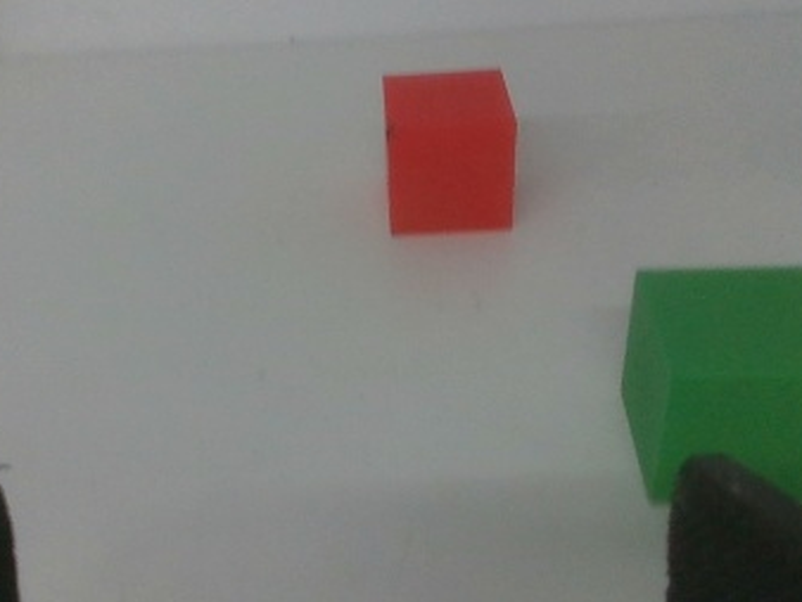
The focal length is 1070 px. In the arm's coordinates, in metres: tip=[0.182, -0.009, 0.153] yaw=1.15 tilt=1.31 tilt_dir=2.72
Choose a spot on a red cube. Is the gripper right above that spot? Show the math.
Red cube: pixel (449, 145)
Where the gripper would land: below the picture
Offset right in the picture ≈ 0.051 m
Offset up in the picture ≈ 0.288 m
Picture right, in the arm's axes = (cos(yaw), sin(yaw)) = (cos(1.15), sin(1.15)) = (0.408, 0.913)
Picture up, in the arm's axes = (-sin(yaw), cos(yaw)) = (-0.913, 0.408)
Move = offset right * picture right + offset up * picture up = 0.051 * (0.408, 0.913) + 0.288 * (-0.913, 0.408) = (-0.242, 0.164) m
Target = tip + move = (0.182, -0.009) + (-0.242, 0.164) = (-0.060, 0.155) m
Distance to move = sqrt((-0.242)^2 + 0.164^2) = 0.292 m
Lined up (within 0.02 m)? 0.292 >= 0.02, so no
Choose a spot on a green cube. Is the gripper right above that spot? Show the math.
Green cube: pixel (743, 378)
Where the gripper would land: below the picture
Offset right in the picture ≈ 0.110 m
Offset up in the picture ≈ 0.136 m
Picture right, in the arm's axes = (cos(yaw), sin(yaw)) = (cos(1.15), sin(1.15)) = (0.408, 0.913)
Picture up, in the arm's axes = (-sin(yaw), cos(yaw)) = (-0.913, 0.408)
Move = offset right * picture right + offset up * picture up = 0.110 * (0.408, 0.913) + 0.136 * (-0.913, 0.408) = (-0.079, 0.156) m
Target = tip + move = (0.182, -0.009) + (-0.079, 0.156) = (0.103, 0.147) m
Distance to move = sqrt((-0.079)^2 + 0.156^2) = 0.175 m
Lined up (within 0.02 m)? 0.175 >= 0.02, so no
